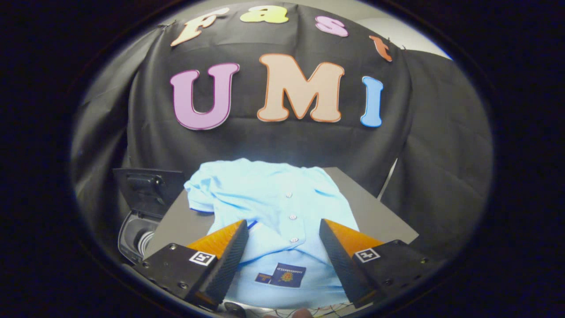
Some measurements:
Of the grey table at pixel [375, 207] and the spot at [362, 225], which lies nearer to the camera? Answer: the spot at [362, 225]
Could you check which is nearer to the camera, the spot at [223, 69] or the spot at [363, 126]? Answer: the spot at [223, 69]
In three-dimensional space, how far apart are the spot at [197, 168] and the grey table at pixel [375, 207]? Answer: 640 mm
